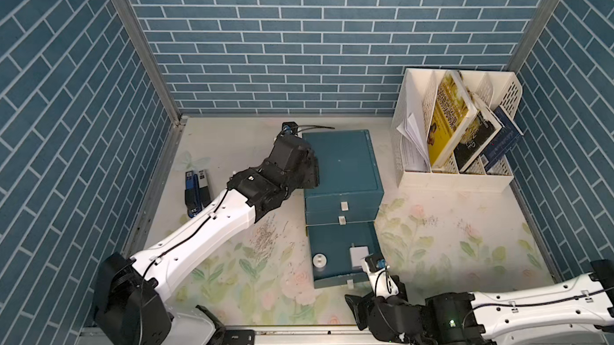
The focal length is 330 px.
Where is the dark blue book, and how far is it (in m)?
(510, 132), 0.975 m
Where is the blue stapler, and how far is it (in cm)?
(192, 181), 102.0 cm
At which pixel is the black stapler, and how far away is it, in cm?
(202, 174), 102.7 cm
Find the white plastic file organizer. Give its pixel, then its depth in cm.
(452, 129), 94.4 cm
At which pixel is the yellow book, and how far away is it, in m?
(456, 108), 0.934 m
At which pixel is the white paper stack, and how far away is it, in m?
(408, 126), 0.854 m
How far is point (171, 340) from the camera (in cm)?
53.1
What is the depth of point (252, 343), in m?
0.754
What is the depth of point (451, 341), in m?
0.521
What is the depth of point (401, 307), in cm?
53.1
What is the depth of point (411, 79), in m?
0.991
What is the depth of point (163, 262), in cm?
43.4
